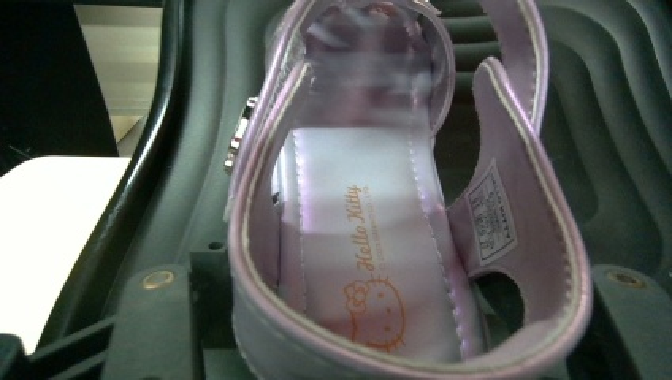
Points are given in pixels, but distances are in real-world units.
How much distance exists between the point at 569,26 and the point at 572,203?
0.356ft

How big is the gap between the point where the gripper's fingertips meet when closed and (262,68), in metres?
0.095

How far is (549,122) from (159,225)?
17.4 centimetres

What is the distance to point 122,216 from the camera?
0.122 metres

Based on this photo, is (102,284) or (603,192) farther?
(603,192)

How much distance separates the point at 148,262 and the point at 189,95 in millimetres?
75

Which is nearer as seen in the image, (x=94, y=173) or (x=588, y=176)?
(x=588, y=176)

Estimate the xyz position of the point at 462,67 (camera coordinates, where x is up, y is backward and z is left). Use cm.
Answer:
(6.2, -17.4, -6.4)

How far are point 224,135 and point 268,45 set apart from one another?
0.057m

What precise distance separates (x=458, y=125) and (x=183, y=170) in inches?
4.78

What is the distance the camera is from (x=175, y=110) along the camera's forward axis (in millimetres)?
147

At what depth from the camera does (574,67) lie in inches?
6.86

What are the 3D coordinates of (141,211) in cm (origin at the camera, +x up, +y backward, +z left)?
(-0.8, -12.7, 7.2)

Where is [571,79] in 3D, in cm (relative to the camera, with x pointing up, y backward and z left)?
(5.5, -17.1, -11.8)

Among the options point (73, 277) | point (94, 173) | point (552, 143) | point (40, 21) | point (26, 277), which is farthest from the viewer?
point (40, 21)

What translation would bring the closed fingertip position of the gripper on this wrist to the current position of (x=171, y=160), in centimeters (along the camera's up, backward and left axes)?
(1.9, -2.5, 7.6)

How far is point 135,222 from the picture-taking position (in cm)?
12.4

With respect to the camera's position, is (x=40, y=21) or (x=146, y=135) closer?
(x=146, y=135)

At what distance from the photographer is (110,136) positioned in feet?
3.755

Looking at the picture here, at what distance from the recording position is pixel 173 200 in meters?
0.131

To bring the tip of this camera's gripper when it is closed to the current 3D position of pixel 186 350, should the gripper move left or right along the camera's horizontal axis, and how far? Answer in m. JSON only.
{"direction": "left", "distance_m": 0.033}

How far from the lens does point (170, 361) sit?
0.051 m

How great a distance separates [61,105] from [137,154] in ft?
3.777

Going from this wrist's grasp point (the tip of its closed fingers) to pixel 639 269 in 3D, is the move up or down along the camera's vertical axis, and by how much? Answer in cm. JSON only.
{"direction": "down", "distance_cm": 2.2}

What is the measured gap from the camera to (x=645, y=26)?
0.183m

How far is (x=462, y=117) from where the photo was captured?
16.1cm

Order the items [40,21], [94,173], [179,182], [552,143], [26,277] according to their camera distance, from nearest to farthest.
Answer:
[179,182]
[552,143]
[26,277]
[94,173]
[40,21]
